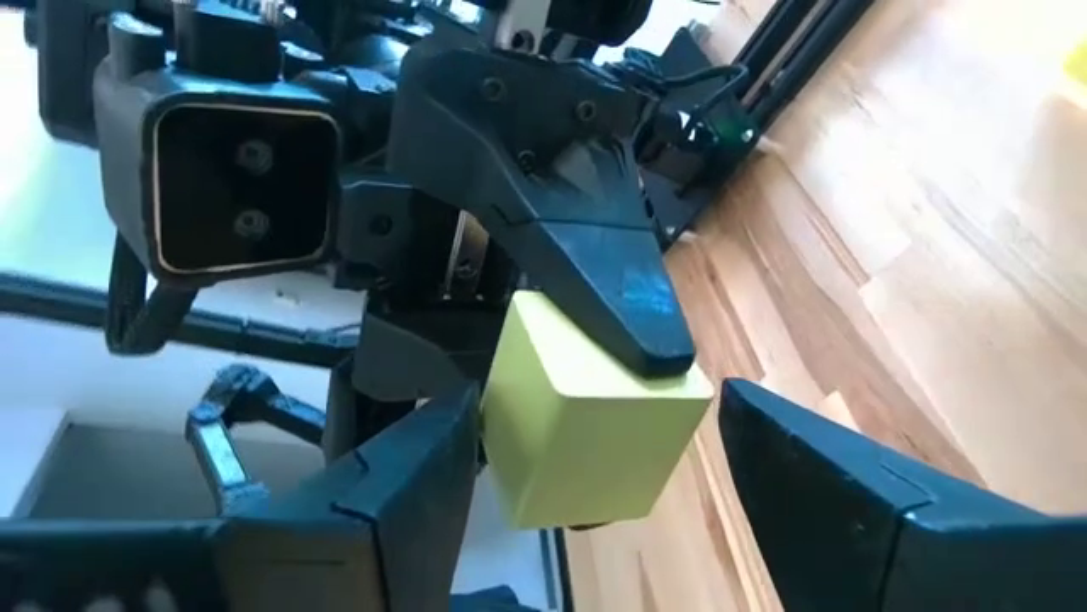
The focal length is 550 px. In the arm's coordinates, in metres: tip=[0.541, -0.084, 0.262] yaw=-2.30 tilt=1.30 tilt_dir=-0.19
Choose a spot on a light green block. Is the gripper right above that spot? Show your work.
Light green block: at (590, 427)
Where the gripper would land: (608, 402)
Error right in the image ≈ 0.011 m, after correcting for the viewing angle (in raw pixels, the point is left of the landing spot)
Error up in the image ≈ -0.013 m
Image right, in the arm's axes = (cos(yaw), sin(yaw)) = (cos(-2.30), sin(-2.30)) = (-0.666, -0.746)
Image up, in the arm's axes = (-sin(yaw), cos(yaw)) = (0.746, -0.666)
Move = error right × image right + error up × image up = 0.011 × (-0.666, -0.746) + (-0.013) × (0.746, -0.666) = (-0.017, 0.000) m
Target = tip + move = (0.541, -0.084) + (-0.017, 0.000) = (0.524, -0.084) m
Length of the move = √((-0.017)² + 0.000²) = 0.017 m
Lined up (within 0.02 m)? 0.017 < 0.02, so yes
